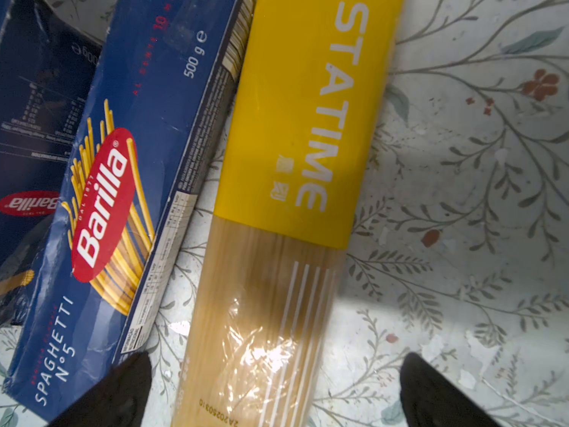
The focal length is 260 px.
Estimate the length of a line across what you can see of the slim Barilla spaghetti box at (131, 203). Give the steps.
Physical span ~ 7.5 cm
Opposite edges: (63, 182), (187, 222)
Apparent span = sqrt((187 - 63)**2 + (222 - 182)**2) = 130 px
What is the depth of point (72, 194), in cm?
14.9
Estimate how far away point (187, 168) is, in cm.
14.4
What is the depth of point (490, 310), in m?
0.143
